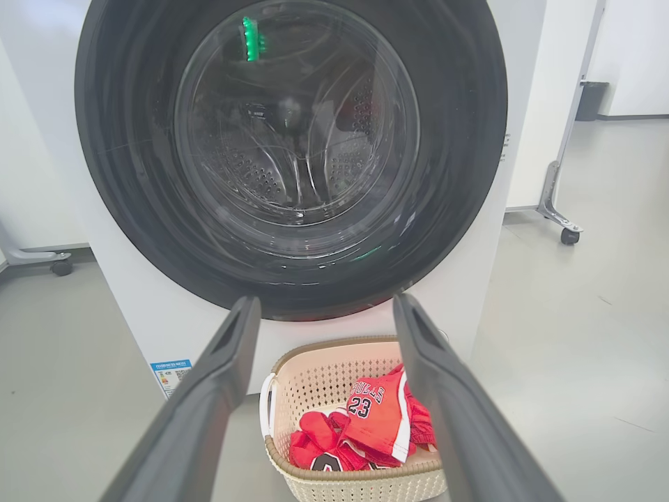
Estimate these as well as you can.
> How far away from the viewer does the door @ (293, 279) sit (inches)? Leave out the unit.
18.4
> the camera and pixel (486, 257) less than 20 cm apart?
No.
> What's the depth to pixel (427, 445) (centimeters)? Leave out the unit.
49.1
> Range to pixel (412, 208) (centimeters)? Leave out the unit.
44.4
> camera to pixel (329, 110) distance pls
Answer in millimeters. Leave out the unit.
427
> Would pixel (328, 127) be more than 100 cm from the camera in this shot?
No.
